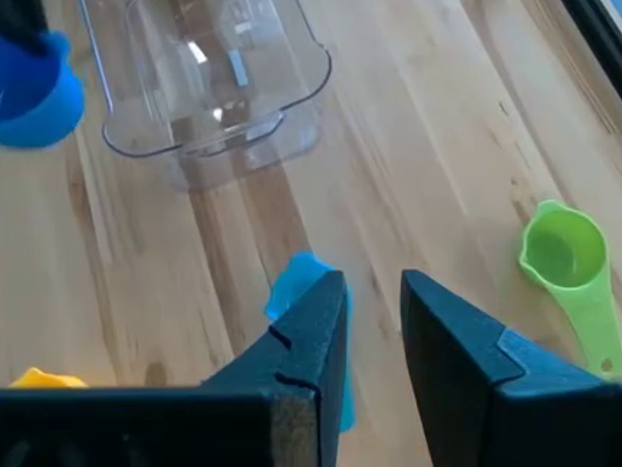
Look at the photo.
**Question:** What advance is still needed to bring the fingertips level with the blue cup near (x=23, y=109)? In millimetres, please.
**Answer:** approximately 218 millimetres

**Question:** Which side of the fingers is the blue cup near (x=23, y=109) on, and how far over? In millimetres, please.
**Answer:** 220 millimetres to the left

